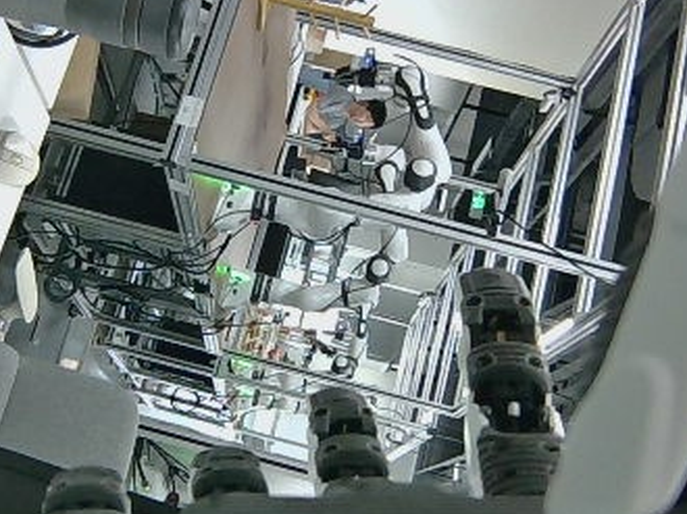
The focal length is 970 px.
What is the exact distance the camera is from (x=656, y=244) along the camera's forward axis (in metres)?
0.085

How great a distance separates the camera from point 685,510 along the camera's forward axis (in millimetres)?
75

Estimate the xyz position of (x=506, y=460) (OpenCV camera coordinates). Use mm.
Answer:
(32, 40, 193)

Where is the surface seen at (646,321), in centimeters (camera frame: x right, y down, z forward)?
(2.5, 0.5, 8.3)

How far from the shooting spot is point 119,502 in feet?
0.583

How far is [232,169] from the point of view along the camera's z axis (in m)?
2.312

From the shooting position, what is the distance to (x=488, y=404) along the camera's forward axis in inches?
8.01

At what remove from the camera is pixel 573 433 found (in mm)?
88

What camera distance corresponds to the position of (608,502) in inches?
3.16

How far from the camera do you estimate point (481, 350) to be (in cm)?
20.5

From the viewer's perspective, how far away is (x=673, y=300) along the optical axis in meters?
0.081
